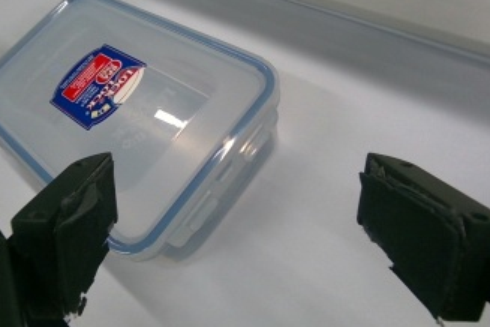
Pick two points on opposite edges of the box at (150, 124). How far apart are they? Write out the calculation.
Actual size ~ 19.4 cm
Edge pixels: (32, 30), (238, 194)
Size in pixels = sqrt((238 - 32)**2 + (194 - 30)**2) = 263 px
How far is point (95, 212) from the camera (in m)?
0.080
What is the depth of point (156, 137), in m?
0.165
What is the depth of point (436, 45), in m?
0.227
